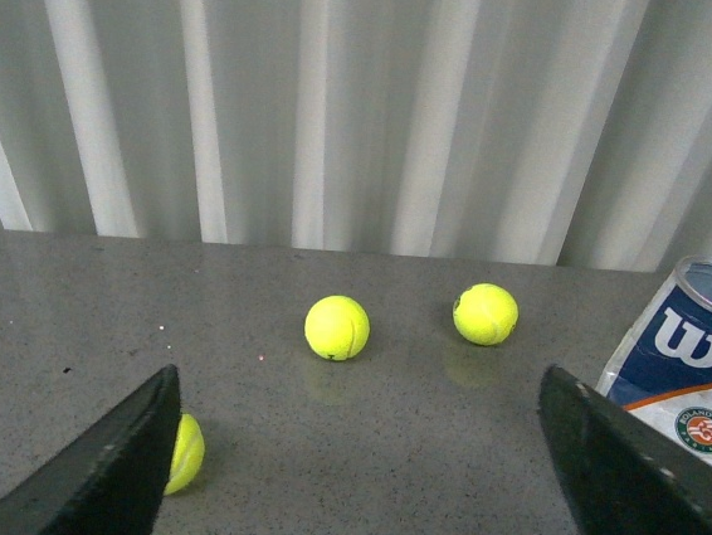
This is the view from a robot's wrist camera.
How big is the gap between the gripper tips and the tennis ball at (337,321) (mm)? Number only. 404
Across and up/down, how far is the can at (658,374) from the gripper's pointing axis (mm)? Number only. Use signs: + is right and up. (+220, -146)
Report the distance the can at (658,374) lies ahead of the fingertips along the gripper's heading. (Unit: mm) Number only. 174
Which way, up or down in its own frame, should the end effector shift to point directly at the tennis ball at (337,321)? down
